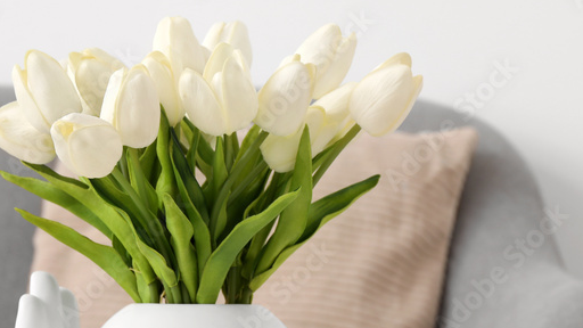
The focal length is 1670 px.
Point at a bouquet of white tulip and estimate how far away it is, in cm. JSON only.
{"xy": [194, 154], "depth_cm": 108.0}
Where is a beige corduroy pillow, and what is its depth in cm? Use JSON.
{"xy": [344, 293], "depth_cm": 186.8}
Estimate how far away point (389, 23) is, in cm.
222.7
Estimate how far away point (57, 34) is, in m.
2.257
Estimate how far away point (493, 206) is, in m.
2.038
